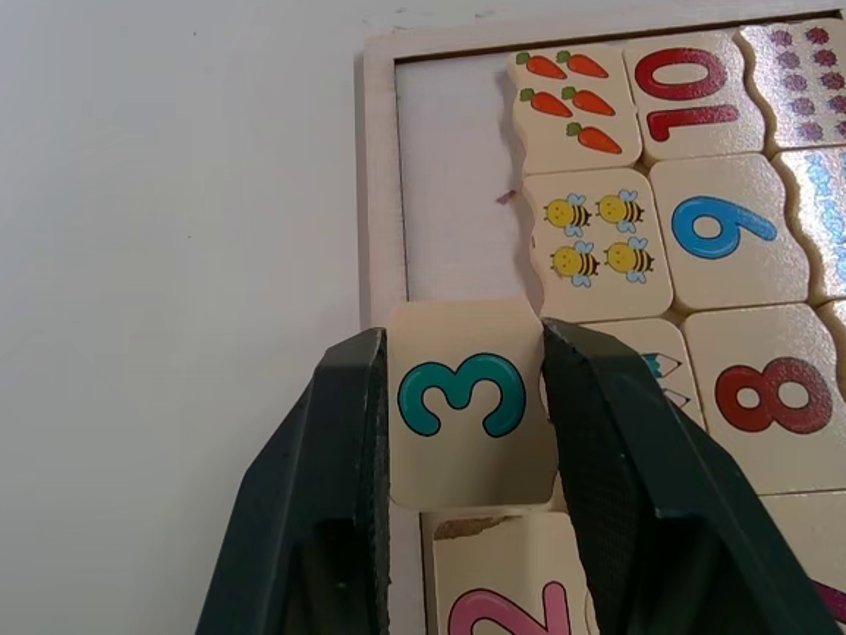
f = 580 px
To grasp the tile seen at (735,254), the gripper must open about 0.026 m.
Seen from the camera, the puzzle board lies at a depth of 0.131 m.
